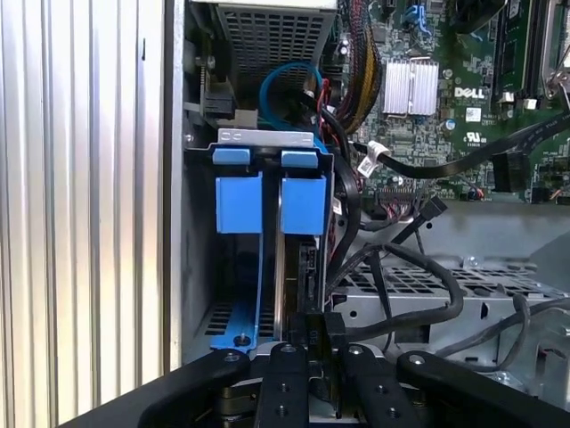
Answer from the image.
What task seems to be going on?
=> Working on the inside of a computer
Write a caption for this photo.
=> A robot gripper reaches into an open Dell computer case beside a ribbed metal surface.
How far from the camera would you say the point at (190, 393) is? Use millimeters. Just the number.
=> 96
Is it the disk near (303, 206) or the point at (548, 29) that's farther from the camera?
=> point at (548, 29)
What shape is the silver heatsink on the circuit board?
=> Roughly square, with fins
